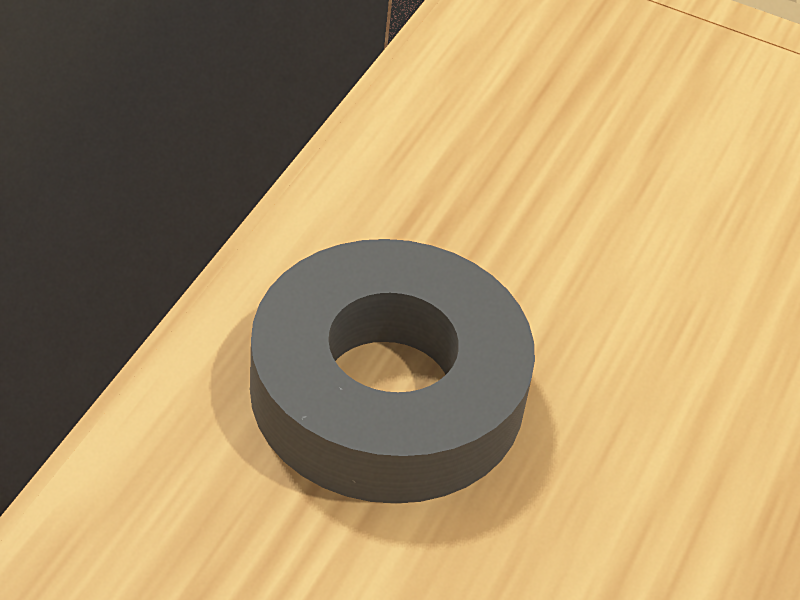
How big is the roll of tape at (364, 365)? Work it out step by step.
Real span ≈ 6.7 cm
Endpoints: (251, 343), (526, 398)
Apparent span = √((526 − 251)² + (398 − 343)²) = 280 px
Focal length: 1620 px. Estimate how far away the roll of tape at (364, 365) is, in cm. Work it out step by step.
Distance from the camera = focal length × real span / apparent span = 1620 × 6.7 / 280 = 38.8 cm
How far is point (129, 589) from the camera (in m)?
0.36
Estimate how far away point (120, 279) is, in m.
1.07
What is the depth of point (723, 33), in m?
0.52
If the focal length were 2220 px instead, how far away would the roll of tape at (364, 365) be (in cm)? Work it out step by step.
Distance from the camera = focal length × real span / apparent span = 2220 × 6.7 / 280 = 53.1 cm
